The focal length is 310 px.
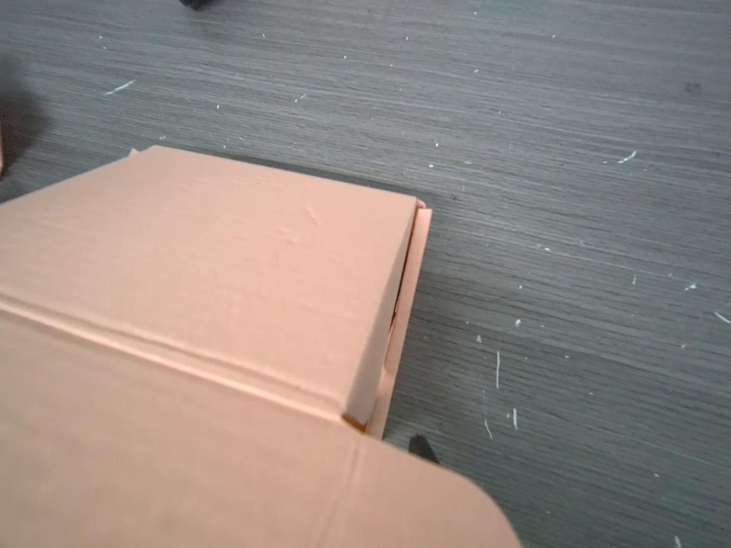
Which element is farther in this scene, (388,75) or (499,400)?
(388,75)

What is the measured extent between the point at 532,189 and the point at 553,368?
9.2 cm

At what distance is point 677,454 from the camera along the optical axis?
13.5cm

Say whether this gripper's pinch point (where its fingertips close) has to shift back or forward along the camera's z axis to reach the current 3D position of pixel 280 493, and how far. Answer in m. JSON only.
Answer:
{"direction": "back", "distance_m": 0.026}

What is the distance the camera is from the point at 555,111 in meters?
0.19

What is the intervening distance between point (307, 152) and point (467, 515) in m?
0.19

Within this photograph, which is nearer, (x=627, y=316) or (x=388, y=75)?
(x=627, y=316)

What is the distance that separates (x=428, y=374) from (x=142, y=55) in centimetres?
29.6

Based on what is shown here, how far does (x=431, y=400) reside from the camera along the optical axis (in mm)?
151

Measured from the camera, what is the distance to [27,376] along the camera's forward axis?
0.263ft

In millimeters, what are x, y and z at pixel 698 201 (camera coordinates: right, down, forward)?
(178, -36, 163)

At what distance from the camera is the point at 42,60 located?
9.66 inches

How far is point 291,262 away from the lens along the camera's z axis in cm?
11.8

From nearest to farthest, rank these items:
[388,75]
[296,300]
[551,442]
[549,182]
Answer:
[296,300] < [551,442] < [549,182] < [388,75]

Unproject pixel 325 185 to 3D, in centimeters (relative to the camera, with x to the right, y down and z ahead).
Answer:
(-2.2, -4.6, 17.1)

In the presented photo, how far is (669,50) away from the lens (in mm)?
189

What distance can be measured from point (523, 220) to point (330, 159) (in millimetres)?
119

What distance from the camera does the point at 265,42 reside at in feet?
0.74

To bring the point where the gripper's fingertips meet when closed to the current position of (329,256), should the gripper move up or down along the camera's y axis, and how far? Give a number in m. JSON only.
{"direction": "up", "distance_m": 0.058}

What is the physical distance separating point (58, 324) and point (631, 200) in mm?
253

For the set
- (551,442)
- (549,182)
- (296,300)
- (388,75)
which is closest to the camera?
(296,300)

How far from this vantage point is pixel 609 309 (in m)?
0.15

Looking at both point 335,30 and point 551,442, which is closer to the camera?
point 551,442

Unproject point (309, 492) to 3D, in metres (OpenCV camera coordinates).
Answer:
(-0.012, 0.045, 0.068)

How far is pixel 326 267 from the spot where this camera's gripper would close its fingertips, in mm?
61

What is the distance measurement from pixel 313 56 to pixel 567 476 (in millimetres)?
273

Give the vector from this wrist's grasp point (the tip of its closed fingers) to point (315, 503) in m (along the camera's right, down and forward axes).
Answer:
(-0.010, -0.006, -0.029)
